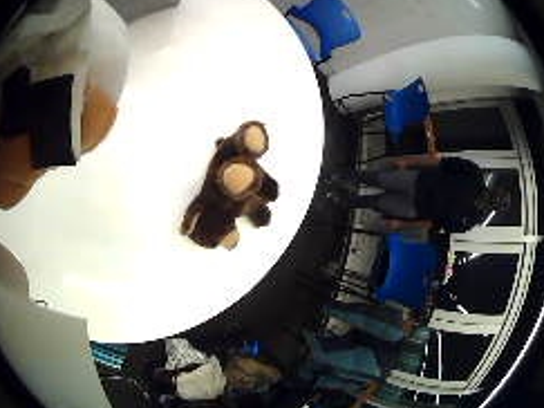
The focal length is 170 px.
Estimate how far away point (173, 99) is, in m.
0.262
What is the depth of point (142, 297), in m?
0.226
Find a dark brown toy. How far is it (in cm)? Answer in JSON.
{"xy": [238, 189], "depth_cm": 18.8}
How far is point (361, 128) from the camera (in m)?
2.293
